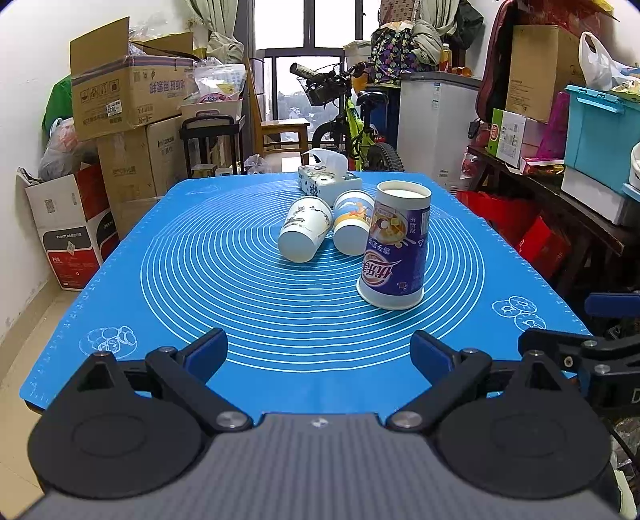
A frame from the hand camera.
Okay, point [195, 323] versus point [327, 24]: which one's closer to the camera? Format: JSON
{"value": "point [195, 323]"}
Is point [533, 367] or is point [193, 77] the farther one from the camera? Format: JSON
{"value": "point [193, 77]"}
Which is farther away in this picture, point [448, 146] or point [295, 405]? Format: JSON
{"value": "point [448, 146]"}
